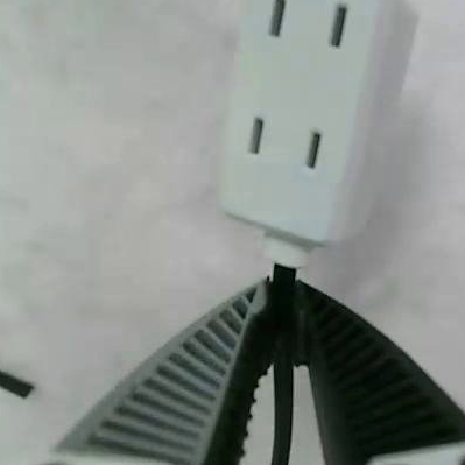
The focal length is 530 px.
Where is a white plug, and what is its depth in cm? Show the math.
Location: (323, 53)
Edge pixels: (231, 107), (383, 136)
Apparent size = √((383 − 231)² + (136 − 107)²) = 155 px
True size ≈ 3.7 cm
Distance = focal length × true size / apparent size = 530 × 3.7 / 155 = 12.7 cm
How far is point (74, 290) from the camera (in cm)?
15.5
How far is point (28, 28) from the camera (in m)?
0.133
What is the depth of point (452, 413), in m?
0.110
